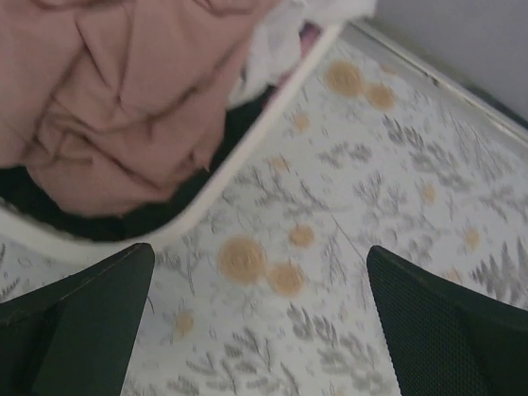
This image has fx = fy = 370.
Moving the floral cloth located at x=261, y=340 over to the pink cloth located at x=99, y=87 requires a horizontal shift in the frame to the left.
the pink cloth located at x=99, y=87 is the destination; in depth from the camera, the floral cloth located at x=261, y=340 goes closer
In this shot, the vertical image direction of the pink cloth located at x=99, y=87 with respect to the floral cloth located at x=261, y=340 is up.
